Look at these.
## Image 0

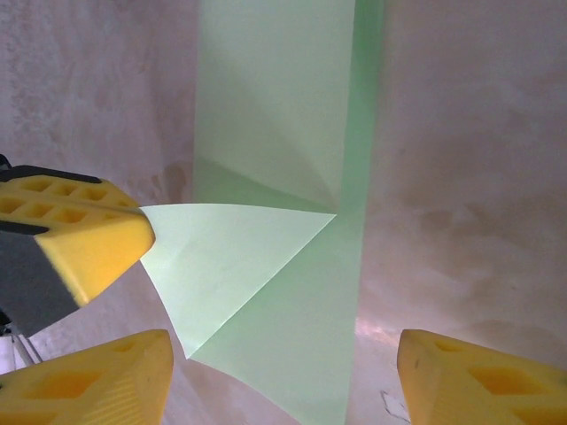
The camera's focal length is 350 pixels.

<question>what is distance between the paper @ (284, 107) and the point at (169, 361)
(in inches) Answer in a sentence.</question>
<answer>In the real scene, the paper @ (284, 107) and the point at (169, 361) are separated by 3.9 inches, point to point.</answer>
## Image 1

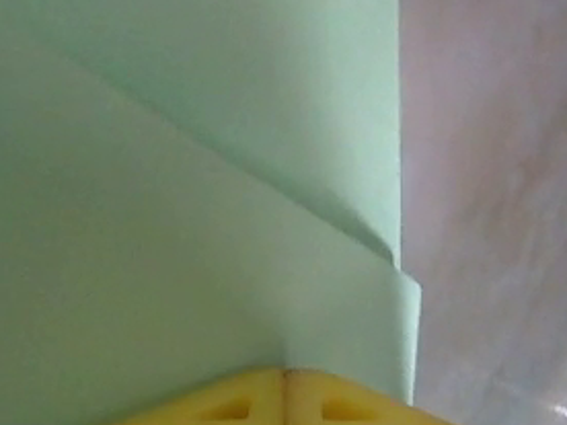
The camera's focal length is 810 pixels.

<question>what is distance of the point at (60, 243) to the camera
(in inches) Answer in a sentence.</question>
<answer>The z-distance from the camera to the point at (60, 243) is 2.9 inches.</answer>
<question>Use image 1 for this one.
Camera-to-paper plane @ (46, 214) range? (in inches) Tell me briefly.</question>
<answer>The paper plane @ (46, 214) is at a depth of 2.9 inches.</answer>
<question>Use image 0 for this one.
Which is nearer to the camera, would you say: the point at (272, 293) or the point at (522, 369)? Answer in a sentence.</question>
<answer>Of the two, the point at (272, 293) and the point at (522, 369), the one nearest the camera is the point at (522, 369).</answer>
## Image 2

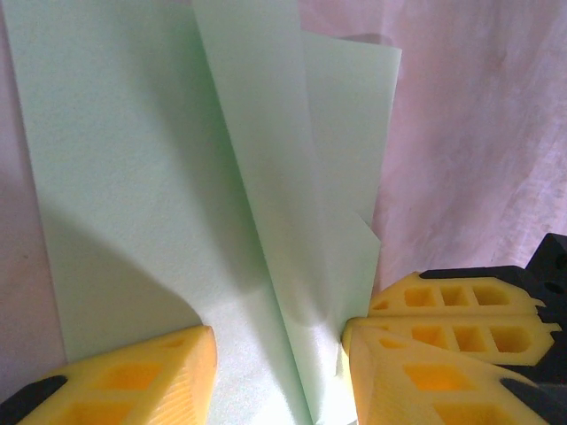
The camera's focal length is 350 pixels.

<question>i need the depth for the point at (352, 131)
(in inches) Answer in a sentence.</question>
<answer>The range from the camera to the point at (352, 131) is 4.2 inches.</answer>
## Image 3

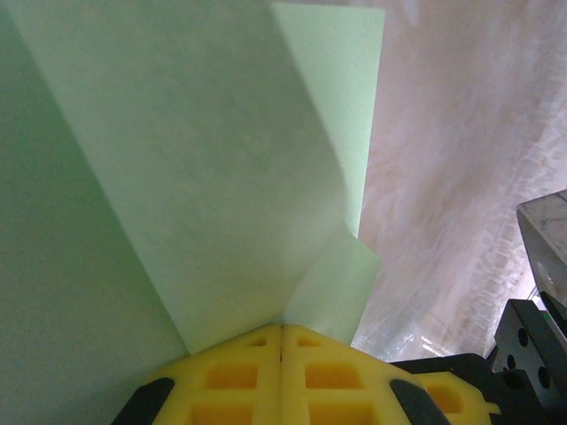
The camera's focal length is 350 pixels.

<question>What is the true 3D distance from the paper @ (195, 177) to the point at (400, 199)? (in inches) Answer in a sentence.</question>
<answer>Going straight from the paper @ (195, 177) to the point at (400, 199) covers 3.2 inches.</answer>
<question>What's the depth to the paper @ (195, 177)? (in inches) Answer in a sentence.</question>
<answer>In this image, the depth of the paper @ (195, 177) is roughly 2.4 inches.</answer>
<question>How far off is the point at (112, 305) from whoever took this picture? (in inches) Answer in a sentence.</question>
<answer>The point at (112, 305) lies at roughly 2.3 inches from the camera.</answer>
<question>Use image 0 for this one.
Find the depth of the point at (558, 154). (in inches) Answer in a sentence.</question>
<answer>The estimated depth of the point at (558, 154) from the camera is 3.3 inches.</answer>
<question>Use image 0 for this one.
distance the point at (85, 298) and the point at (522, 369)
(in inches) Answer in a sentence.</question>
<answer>Measured point to point, the point at (85, 298) and the point at (522, 369) are 5.6 inches apart.</answer>
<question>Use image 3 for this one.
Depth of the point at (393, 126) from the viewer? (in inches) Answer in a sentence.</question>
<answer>The point at (393, 126) appears at a camera distance of 3.9 inches.</answer>
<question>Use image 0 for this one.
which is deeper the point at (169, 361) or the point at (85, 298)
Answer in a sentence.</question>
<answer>Looking at the point at (169, 361) and the point at (85, 298), the one further back is the point at (85, 298).</answer>
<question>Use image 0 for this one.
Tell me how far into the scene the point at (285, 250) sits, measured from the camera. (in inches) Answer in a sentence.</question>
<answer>The distance from the camera to the point at (285, 250) is 5.6 inches.</answer>
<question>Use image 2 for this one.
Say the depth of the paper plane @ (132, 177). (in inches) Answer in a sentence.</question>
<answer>The z-distance from the camera to the paper plane @ (132, 177) is 2.7 inches.</answer>
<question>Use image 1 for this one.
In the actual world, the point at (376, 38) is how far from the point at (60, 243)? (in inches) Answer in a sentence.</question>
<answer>The real-world distance between the point at (376, 38) and the point at (60, 243) is approximately 2.0 inches.</answer>
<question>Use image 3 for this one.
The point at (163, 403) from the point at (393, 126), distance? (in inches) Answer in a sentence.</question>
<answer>From the point at (163, 403) to the point at (393, 126) it is 3.5 inches.</answer>
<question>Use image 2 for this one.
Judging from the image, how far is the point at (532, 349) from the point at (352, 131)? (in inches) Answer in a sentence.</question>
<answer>In the real scene, the point at (532, 349) and the point at (352, 131) are separated by 3.3 inches, point to point.</answer>
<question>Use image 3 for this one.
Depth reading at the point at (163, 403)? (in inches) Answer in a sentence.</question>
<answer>The distance from the camera to the point at (163, 403) is 2.2 inches.</answer>
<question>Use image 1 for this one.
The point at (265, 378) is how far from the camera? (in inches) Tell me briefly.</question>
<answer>The point at (265, 378) is at a depth of 3.5 inches.</answer>
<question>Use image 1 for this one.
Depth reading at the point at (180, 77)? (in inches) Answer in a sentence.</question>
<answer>Measured from the camera, the point at (180, 77) is 3.2 inches away.</answer>
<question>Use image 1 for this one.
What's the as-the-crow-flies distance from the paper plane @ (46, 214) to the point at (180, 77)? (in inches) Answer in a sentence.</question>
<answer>The straight-line distance between the paper plane @ (46, 214) and the point at (180, 77) is 0.8 inches.</answer>
